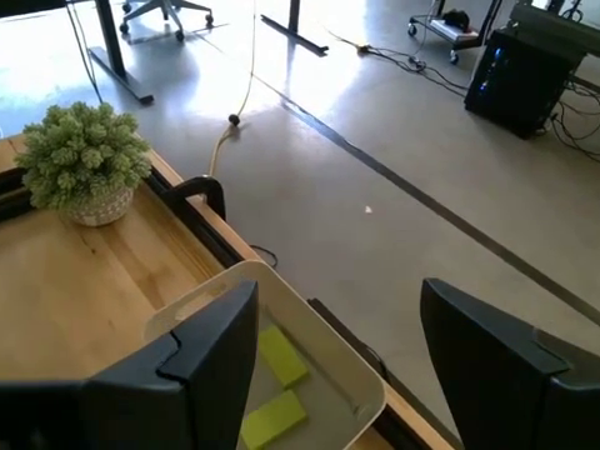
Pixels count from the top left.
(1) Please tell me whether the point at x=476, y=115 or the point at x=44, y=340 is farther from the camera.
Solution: The point at x=476, y=115
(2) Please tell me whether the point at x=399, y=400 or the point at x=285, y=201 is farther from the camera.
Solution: The point at x=285, y=201
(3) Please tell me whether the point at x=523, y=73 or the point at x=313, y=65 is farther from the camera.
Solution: The point at x=313, y=65
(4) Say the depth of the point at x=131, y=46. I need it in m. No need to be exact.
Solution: 2.8 m
